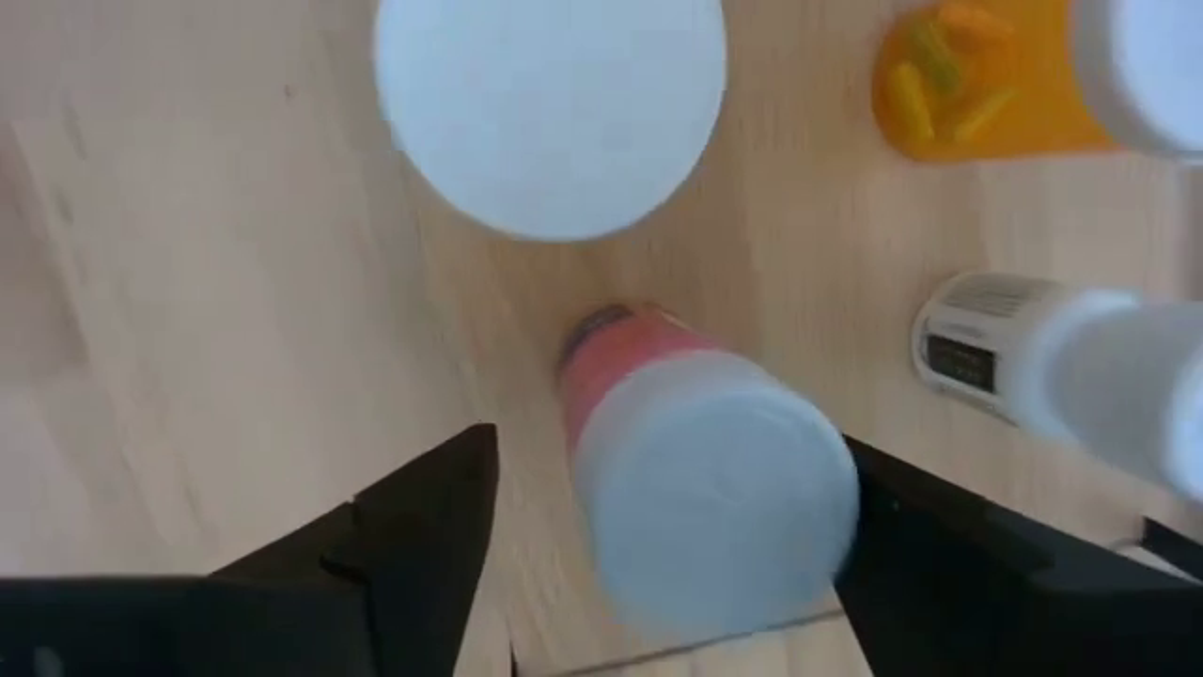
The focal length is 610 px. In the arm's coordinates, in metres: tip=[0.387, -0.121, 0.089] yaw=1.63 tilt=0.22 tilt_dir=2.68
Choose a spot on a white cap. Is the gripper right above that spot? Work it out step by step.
White cap: pixel (717, 469)
Going straight down, the gripper lands at: (656, 444)
Offset right in the picture: about 0.003 m
Offset up in the picture: about 0.006 m, ignoring height (the point only appears below the landing spot because of the viewpoint)
Picture right, in the arm's axes = (cos(yaw), sin(yaw)) = (cos(1.63), sin(1.63)) = (-0.059, 0.998)
Picture up, in the arm's axes = (-sin(yaw), cos(yaw)) = (-0.998, -0.059)
Move = offset right * picture right + offset up * picture up = 0.003 * (-0.059, 0.998) + 0.006 * (-0.998, -0.059) = (-0.006, 0.003) m
Goal = tip + move = (0.387, -0.121) + (-0.006, 0.003) = (0.381, -0.118) m
Length of the move = sqrt((-0.006)^2 + 0.003^2) = 0.007 m
Lined up (within 0.02 m)? 0.007 < 0.02, so yes
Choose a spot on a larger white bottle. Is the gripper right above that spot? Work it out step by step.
Larger white bottle: pixel (1072, 358)
Going straight down, the gripper lands at: (656, 444)
Offset right in the picture: about 0.085 m
Offset up in the picture: about 0.013 m
Picture right, in the arm's axes = (cos(yaw), sin(yaw)) = (cos(1.63), sin(1.63)) = (-0.059, 0.998)
Picture up, in the arm's axes = (-sin(yaw), cos(yaw)) = (-0.998, -0.059)
Move = offset right * picture right + offset up * picture up = 0.085 * (-0.059, 0.998) + 0.013 * (-0.998, -0.059) = (-0.018, 0.084) m
Goal = tip + move = (0.387, -0.121) + (-0.018, 0.084) = (0.369, -0.037) m
Length of the move = sqrt((-0.018)^2 + 0.084^2) = 0.086 m
Lined up (within 0.02 m)? 0.086 >= 0.02, so no
